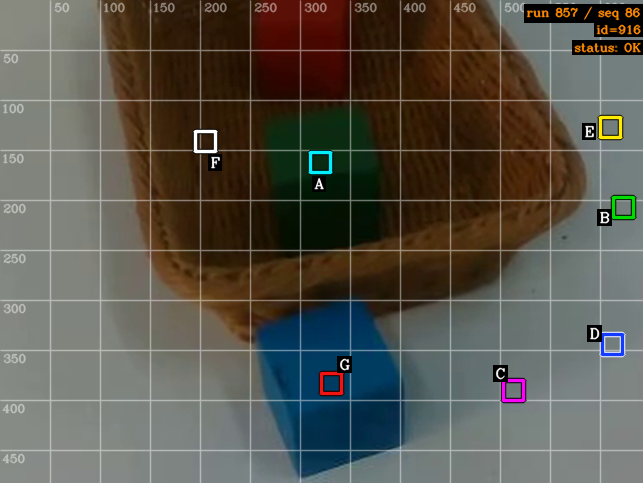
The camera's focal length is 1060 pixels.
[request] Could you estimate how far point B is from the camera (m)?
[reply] Maybe 0.553 m.
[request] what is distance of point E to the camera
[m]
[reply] Maybe 0.595 m.
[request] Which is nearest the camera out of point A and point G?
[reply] That's point G.
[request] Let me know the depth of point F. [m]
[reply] Around 0.591 m.
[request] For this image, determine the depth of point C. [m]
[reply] It's 0.479 m away.
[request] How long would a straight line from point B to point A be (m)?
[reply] Best guess: 0.163 m.
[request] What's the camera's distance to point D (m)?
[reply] 0.493 m, roughly.
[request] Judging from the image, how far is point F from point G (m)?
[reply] ~0.210 m
